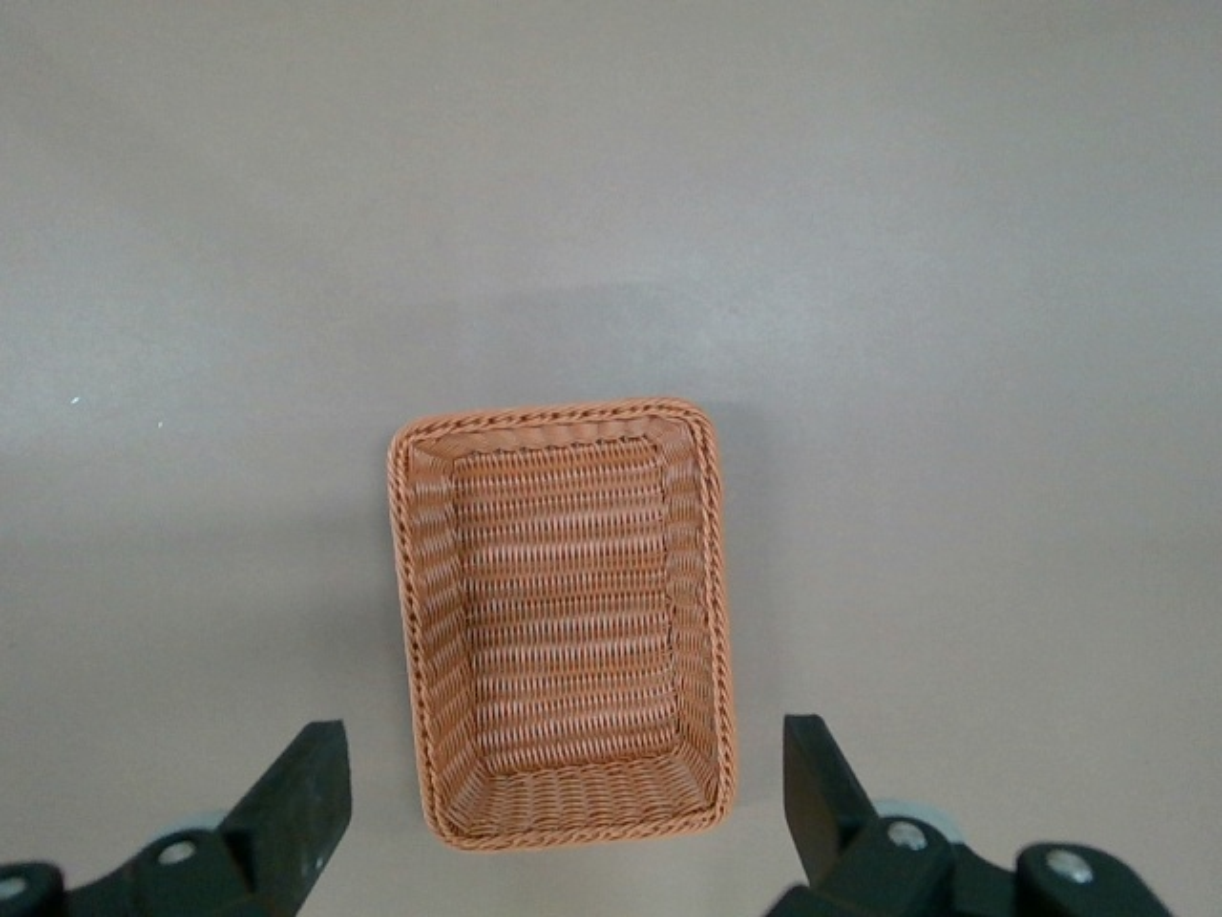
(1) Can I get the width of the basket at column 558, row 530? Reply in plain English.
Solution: Edge to edge, the basket at column 558, row 530 spans 24.4 centimetres.
